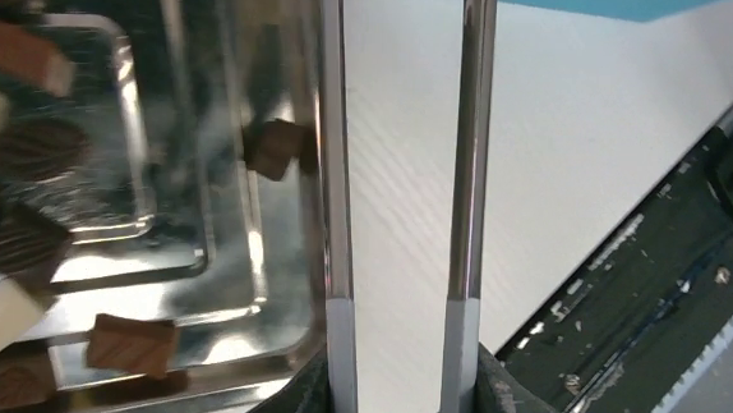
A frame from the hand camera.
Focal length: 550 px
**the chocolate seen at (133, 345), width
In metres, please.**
0.022

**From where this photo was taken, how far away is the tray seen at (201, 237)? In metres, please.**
0.251

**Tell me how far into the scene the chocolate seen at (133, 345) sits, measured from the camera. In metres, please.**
0.235

